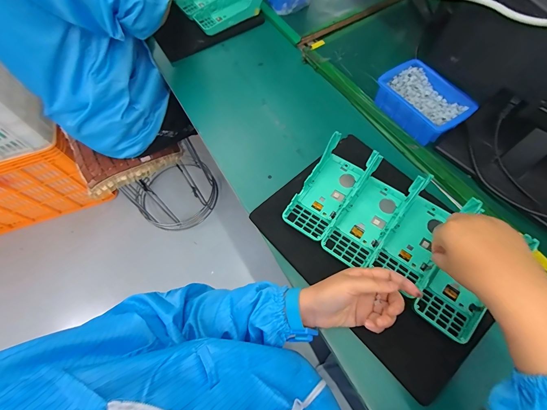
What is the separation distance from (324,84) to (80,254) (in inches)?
51.79

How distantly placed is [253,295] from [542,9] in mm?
511

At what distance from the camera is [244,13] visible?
65.8 cm

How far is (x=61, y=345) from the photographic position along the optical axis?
0.234 metres

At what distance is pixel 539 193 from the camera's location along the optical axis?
41.9cm

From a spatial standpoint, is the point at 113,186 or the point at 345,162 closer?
the point at 345,162

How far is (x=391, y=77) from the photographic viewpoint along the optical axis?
494 mm

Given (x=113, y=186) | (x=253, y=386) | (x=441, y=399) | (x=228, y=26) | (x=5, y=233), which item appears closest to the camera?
(x=253, y=386)

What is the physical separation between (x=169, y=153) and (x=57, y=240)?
88.0cm

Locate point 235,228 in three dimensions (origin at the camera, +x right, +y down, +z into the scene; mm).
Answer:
(-196, 121, 1390)

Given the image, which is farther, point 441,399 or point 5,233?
point 5,233

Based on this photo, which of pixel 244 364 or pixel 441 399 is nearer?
pixel 244 364

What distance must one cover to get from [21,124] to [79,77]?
1.777 feet

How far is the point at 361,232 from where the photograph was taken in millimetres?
426

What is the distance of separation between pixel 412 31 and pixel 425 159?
0.336 m

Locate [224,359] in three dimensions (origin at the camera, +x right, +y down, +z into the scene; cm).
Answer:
(-5.2, 16.2, 28.6)

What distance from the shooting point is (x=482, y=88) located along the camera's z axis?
42.3 cm

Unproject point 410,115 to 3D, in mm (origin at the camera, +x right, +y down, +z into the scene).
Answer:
(236, -155, 471)

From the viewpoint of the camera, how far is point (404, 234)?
41.7cm

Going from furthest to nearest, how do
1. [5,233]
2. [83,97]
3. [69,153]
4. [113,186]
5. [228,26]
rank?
[5,233] > [69,153] > [113,186] > [228,26] > [83,97]

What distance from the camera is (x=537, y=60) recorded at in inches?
13.86

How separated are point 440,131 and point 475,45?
0.419 feet

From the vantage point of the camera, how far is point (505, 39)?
1.220 feet
